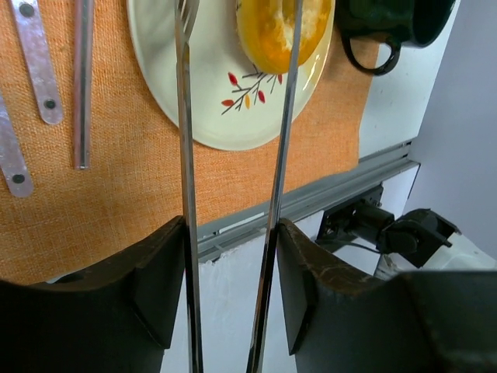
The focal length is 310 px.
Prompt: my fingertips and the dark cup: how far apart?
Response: 9.8 inches

